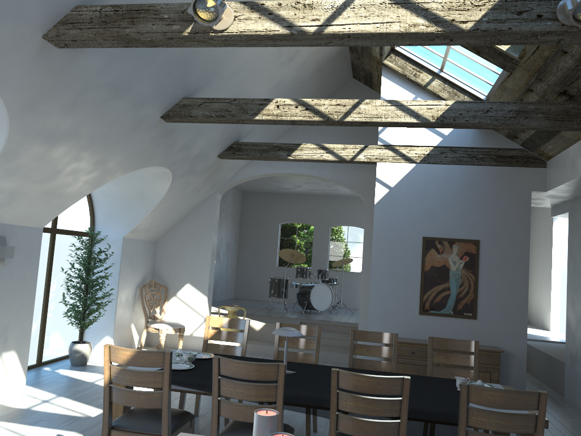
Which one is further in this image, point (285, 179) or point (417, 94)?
point (285, 179)

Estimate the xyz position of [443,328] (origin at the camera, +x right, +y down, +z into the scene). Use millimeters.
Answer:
(2036, 1464, 6674)

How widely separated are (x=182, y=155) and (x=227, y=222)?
6.24m

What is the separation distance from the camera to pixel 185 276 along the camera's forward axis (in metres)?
8.70

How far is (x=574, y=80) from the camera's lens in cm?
457

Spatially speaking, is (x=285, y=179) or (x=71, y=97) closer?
(x=71, y=97)

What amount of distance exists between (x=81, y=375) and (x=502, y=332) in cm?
545

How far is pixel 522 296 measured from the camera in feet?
21.5

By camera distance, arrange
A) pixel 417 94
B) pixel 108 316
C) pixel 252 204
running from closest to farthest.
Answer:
pixel 417 94 → pixel 108 316 → pixel 252 204

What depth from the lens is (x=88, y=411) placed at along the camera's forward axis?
5.02 metres

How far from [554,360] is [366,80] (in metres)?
5.19

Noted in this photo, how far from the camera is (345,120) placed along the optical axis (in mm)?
5170

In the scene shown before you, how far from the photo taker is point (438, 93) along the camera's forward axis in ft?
22.6

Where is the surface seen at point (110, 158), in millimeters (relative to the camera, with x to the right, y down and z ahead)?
(-1987, -662, 5568)

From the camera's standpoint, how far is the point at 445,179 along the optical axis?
6856 millimetres

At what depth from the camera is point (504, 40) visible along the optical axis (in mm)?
3151

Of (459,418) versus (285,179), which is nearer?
(459,418)

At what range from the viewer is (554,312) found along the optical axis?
10.9 metres

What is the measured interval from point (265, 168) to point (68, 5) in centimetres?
527

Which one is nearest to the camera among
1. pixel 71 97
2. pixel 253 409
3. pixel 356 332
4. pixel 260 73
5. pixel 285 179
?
pixel 253 409

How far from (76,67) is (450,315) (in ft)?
17.3

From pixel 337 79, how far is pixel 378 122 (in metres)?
3.26

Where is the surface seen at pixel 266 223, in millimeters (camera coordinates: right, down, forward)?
(-663, 148, 13842)
